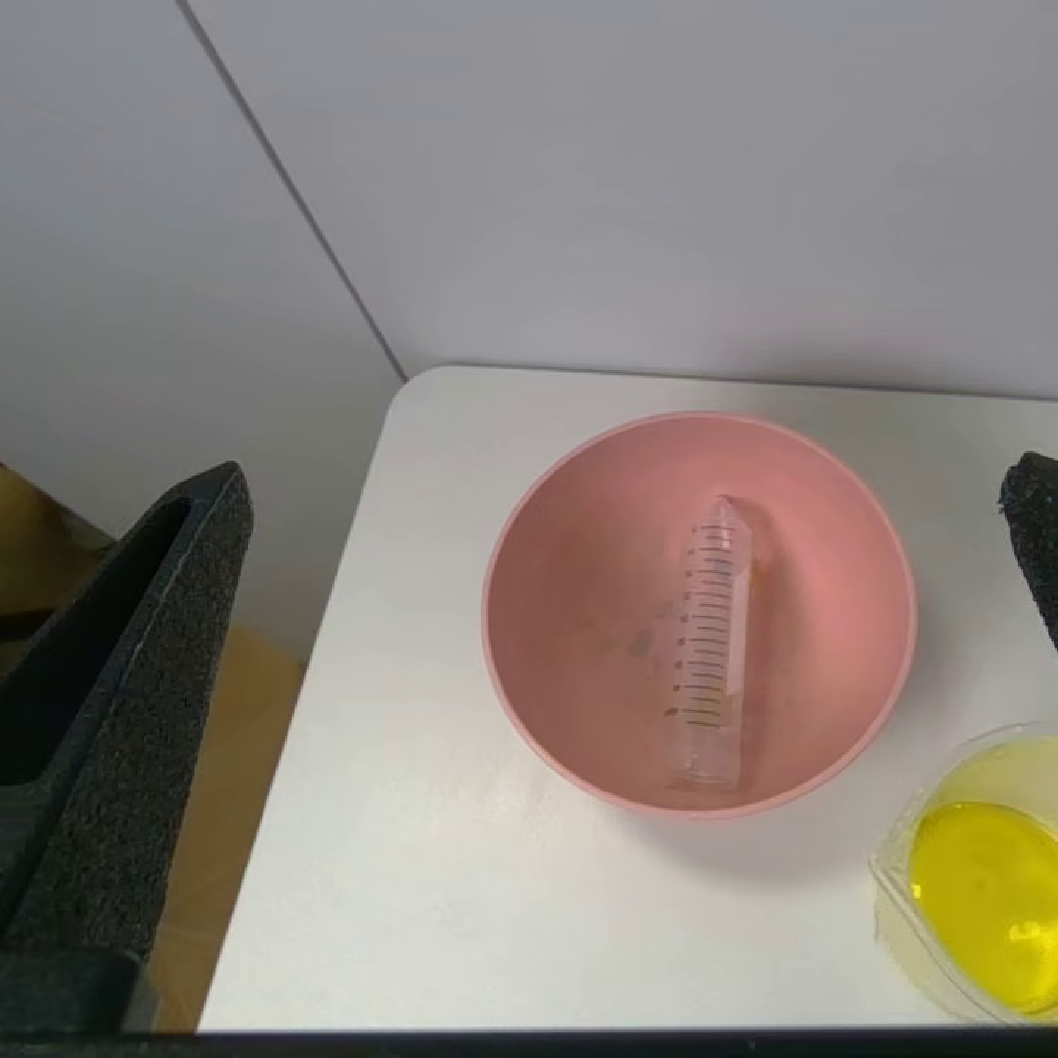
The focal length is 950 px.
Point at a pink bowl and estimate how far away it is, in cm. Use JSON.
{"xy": [584, 585], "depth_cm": 39.2}
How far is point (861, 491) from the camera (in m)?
0.332
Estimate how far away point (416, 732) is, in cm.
41.4
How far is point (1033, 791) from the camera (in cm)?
31.7
